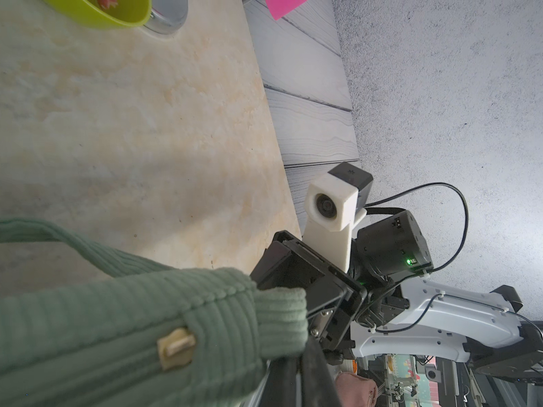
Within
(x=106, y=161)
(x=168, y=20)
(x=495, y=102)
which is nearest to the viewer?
(x=106, y=161)

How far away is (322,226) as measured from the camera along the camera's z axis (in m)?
0.17

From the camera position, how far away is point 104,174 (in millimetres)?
234

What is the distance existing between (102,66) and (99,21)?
0.147ft

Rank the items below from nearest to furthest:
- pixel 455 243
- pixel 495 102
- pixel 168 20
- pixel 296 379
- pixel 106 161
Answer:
1. pixel 296 379
2. pixel 106 161
3. pixel 168 20
4. pixel 495 102
5. pixel 455 243

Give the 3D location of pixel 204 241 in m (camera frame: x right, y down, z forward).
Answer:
(-0.094, 0.053, 0.335)

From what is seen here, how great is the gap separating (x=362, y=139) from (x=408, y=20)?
26.2 centimetres

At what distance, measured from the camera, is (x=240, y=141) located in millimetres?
471

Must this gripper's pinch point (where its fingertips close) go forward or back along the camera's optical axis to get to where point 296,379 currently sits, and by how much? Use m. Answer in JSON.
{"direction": "back", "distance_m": 0.025}

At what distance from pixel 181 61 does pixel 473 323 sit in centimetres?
54.5

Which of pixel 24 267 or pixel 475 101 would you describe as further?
pixel 475 101

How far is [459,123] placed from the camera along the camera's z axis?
21.17 inches

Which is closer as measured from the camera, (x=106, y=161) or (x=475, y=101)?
(x=106, y=161)

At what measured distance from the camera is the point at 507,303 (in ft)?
0.95

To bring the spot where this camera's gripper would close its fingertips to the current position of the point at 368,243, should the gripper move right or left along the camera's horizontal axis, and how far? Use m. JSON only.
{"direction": "right", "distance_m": 0.090}

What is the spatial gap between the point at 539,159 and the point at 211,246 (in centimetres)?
76.4

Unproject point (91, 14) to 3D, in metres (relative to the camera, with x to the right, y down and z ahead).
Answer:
(-0.146, -0.144, 0.210)

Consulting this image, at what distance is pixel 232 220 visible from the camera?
0.40 metres

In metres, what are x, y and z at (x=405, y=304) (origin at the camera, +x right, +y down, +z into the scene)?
(0.173, 0.122, 0.273)

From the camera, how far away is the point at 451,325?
29.8 centimetres

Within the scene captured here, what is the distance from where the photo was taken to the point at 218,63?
0.44 metres

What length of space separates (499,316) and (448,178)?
39.7cm

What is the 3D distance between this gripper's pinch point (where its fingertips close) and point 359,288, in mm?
105

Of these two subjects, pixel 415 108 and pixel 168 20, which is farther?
pixel 415 108

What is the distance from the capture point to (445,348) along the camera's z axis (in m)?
0.35

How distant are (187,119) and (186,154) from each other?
0.05 m

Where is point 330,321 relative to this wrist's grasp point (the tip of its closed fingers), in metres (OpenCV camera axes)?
(0.042, 0.039, 0.094)
